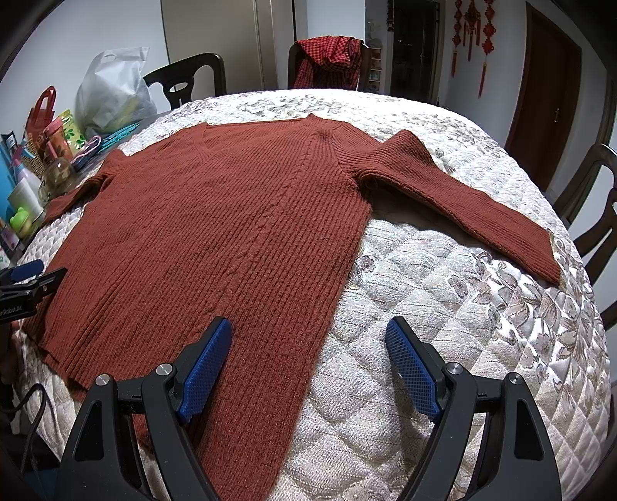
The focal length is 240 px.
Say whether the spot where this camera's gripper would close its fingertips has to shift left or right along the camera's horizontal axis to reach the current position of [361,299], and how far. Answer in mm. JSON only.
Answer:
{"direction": "right", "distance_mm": 30}

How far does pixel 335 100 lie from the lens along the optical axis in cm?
42.2

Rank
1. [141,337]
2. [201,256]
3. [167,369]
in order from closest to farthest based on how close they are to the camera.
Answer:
[167,369]
[141,337]
[201,256]

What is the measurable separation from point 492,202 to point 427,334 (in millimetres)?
165

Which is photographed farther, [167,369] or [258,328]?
[258,328]

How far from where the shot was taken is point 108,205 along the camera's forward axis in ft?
0.664

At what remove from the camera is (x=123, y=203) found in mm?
200

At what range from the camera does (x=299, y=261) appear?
140mm

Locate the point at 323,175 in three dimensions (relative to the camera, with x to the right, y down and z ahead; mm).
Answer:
(15, -71, 194)

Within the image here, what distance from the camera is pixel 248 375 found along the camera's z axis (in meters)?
0.099

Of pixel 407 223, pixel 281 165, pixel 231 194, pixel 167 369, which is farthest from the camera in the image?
pixel 281 165

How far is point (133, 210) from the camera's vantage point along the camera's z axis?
188 mm

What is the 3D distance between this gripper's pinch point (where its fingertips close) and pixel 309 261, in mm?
36

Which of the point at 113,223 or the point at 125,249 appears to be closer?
the point at 125,249

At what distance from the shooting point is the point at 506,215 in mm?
165

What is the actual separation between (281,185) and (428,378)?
173mm

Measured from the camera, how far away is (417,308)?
0.125 metres

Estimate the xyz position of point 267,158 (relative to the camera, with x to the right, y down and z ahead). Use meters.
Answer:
(-0.040, -0.103, 0.227)

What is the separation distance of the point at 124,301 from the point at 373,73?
3.371 m

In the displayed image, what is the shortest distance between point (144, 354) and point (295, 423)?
9.0 cm

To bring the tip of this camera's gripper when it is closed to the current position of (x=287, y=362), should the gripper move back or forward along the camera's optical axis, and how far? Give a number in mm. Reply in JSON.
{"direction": "back", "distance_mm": 25}

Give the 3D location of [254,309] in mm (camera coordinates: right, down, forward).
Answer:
(-28, 27, 121)

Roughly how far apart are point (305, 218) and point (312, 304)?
0.215 ft

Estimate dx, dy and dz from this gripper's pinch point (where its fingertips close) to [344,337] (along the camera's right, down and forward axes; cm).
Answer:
(1.9, 0.4, -1.2)

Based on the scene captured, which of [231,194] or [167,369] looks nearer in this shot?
[167,369]

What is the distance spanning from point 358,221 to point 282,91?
55.7cm

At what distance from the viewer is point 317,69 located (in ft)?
2.604
